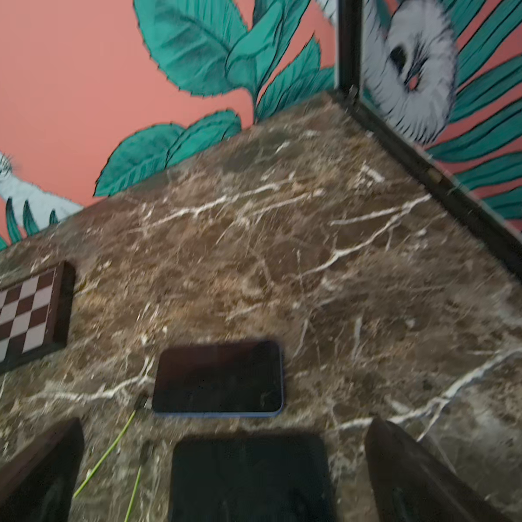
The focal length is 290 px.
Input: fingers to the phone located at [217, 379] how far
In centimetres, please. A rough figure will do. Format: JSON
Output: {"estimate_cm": 23}
